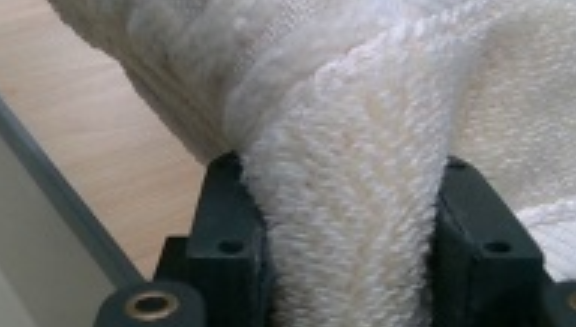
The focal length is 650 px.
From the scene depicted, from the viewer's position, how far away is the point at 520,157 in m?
0.114

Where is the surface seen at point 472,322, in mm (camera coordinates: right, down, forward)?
(22, 19, 79)

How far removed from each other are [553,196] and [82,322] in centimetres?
18.0

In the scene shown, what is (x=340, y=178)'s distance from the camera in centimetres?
8.4

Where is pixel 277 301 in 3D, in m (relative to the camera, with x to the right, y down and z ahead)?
(-0.001, 0.019, 0.087)

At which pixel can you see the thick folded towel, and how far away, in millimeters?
[340,106], 83 millimeters

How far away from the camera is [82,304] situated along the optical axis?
0.231 metres

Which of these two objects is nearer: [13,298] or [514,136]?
[514,136]

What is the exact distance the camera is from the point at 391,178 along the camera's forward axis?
8.5 centimetres

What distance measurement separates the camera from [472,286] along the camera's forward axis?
0.077 meters

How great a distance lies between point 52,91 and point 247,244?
350mm

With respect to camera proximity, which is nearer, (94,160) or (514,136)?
(514,136)

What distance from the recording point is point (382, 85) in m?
0.084

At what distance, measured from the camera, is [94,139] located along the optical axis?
0.372 meters

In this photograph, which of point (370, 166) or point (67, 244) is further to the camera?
point (67, 244)

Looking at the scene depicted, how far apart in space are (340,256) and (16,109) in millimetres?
337

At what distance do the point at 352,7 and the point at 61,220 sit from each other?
0.170 metres

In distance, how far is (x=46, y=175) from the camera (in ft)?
0.748
